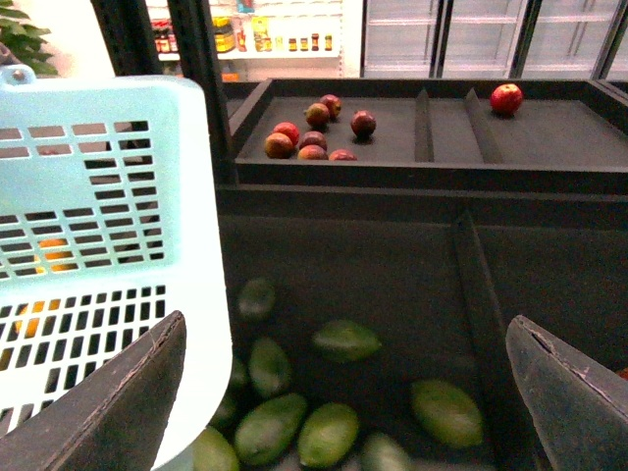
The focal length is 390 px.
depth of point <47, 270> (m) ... 0.369
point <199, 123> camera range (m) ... 0.262
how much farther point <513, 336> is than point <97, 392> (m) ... 0.028
